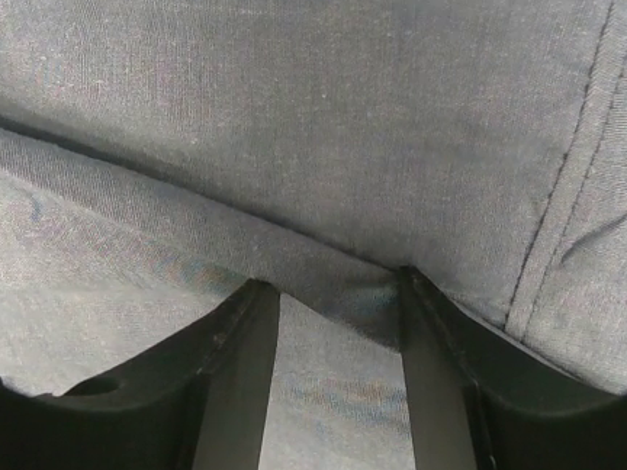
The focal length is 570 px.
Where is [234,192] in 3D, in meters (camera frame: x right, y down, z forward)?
(-0.018, -0.010, 0.133)

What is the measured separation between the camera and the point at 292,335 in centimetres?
16.4

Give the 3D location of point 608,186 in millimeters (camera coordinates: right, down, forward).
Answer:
(59, -10, 110)

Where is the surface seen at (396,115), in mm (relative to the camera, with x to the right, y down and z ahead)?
(17, -24, 112)

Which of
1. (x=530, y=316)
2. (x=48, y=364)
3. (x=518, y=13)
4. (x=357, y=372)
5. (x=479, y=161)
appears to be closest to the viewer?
(x=518, y=13)

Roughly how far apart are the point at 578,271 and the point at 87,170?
0.115m

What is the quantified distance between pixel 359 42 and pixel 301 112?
0.064 ft

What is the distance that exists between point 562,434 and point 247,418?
7.0cm

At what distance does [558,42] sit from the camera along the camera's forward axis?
0.314ft

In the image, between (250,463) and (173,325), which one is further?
(173,325)

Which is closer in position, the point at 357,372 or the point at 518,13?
the point at 518,13

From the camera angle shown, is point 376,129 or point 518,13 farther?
point 376,129

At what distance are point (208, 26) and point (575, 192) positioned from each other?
8.0 centimetres

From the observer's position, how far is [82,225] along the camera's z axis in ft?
0.485

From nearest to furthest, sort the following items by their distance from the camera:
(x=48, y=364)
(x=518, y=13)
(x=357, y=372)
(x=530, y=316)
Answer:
(x=518, y=13) → (x=530, y=316) → (x=357, y=372) → (x=48, y=364)

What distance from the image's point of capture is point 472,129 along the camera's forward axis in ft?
0.363

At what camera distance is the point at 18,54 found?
0.392 ft

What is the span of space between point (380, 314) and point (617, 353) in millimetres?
60

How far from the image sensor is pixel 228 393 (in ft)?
0.288

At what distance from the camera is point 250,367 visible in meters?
0.106

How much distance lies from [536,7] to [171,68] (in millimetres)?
70

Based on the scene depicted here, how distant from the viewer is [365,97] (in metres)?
0.112

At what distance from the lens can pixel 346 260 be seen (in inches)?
5.48
